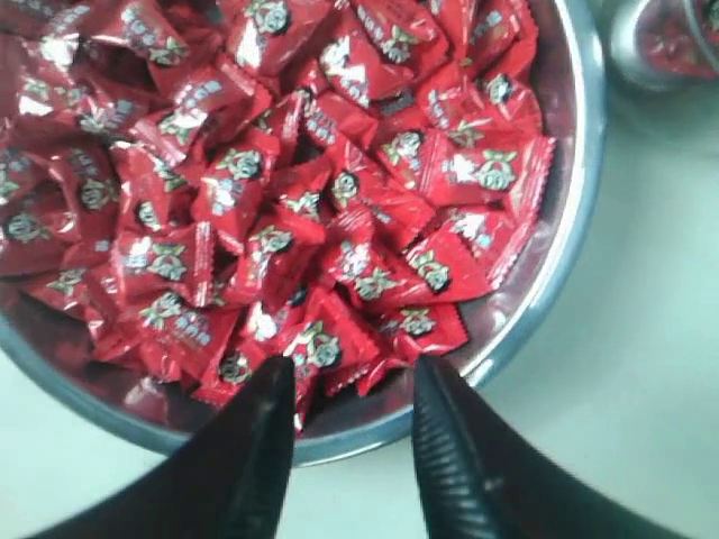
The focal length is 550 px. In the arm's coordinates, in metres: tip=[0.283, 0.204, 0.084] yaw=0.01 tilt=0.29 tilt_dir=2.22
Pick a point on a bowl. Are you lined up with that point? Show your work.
Bowl: pixel (48, 345)
Spot straight below the gripper: (393, 305)
Gap right in the picture ≈ -0.124 m
Gap up in the picture ≈ -0.018 m
Picture right, in the arm's axes = (cos(yaw), sin(yaw)) = (cos(0.01), sin(0.01)) = (1.000, 0.010)
Picture up, in the arm's axes = (-sin(yaw), cos(yaw)) = (-0.010, 1.000)
Move = gap right * picture right + gap up * picture up = -0.124 * (1.000, 0.010) + (-0.018) * (-0.010, 1.000) = (-0.124, -0.019) m
New position = tip + move = (0.283, 0.204) + (-0.124, -0.019) = (0.159, 0.185) m
Distance to move = sqrt((-0.124)^2 + (-0.019)^2) = 0.125 m
Lined up (within 0.02 m)? 0.125 >= 0.02, so no
